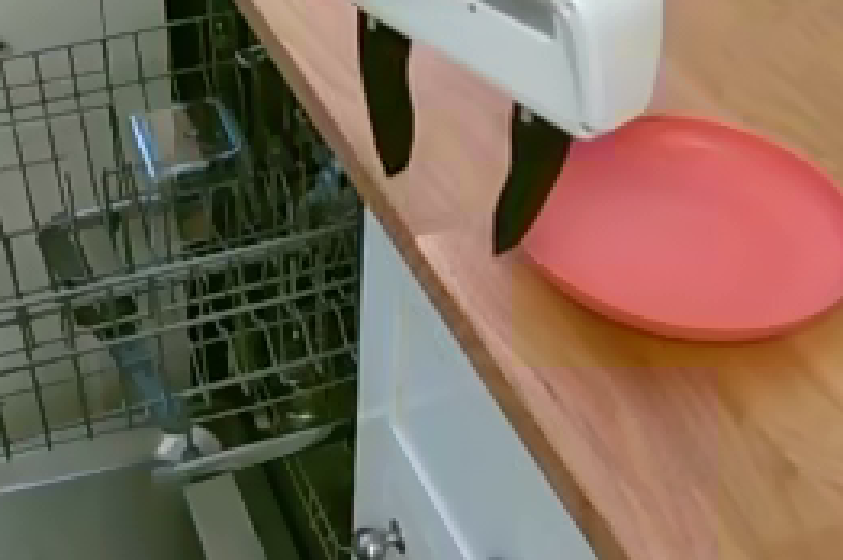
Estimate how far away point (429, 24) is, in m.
0.587
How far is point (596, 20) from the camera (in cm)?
49.4
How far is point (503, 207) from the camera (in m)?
0.602
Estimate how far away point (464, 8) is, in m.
0.563
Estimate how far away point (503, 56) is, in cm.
55.2
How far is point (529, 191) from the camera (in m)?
0.591
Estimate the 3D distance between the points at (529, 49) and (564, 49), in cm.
2.1
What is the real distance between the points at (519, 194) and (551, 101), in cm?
6.8
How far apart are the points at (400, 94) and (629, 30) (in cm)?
16.8
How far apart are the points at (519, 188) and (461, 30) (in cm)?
8.1
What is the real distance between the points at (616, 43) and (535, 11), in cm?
4.1
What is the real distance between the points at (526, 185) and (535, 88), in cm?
6.2
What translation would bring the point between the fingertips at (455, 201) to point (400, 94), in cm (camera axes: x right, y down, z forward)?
-2.9, -5.6, -0.1
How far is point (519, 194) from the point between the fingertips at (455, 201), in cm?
6.7
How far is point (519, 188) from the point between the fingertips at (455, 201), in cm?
6.9
